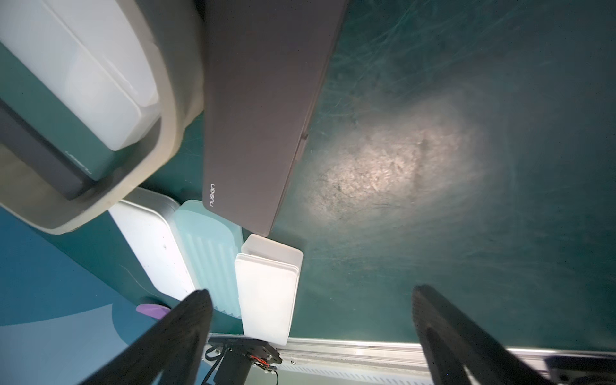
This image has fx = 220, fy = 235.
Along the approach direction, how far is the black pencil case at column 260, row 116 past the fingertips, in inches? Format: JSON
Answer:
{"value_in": 3.0}
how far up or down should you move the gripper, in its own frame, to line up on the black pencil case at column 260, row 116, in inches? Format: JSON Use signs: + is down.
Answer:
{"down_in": -2.5}
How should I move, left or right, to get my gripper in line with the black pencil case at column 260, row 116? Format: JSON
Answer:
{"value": "left"}
